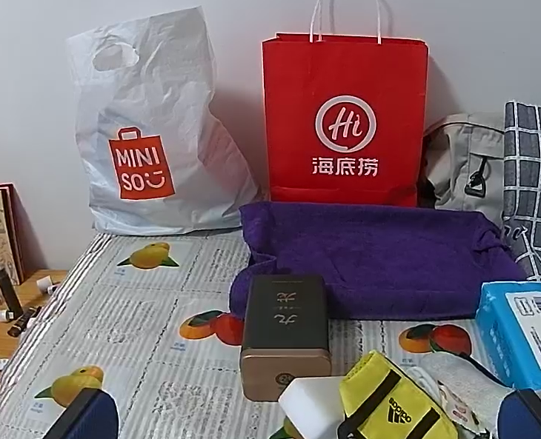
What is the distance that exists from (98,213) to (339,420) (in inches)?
20.13

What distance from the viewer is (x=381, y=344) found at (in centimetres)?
46.6

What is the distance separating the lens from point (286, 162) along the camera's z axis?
0.67 meters

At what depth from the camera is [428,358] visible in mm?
404

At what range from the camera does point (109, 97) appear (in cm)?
54.9

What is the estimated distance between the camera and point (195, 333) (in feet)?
1.62

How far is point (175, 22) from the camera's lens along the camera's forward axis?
0.51 m

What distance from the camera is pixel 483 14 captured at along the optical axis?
0.64m

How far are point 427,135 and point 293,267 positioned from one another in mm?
323

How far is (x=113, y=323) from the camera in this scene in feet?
1.68

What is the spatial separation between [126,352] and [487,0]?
736mm

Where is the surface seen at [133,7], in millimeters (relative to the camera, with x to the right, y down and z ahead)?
(-234, -359, 683)

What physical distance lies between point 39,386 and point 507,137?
0.67 metres

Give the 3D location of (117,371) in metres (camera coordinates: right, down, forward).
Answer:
(-0.165, 0.157, 0.444)

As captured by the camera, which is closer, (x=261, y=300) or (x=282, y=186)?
(x=261, y=300)

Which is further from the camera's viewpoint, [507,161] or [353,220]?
[353,220]

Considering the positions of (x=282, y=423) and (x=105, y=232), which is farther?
(x=105, y=232)
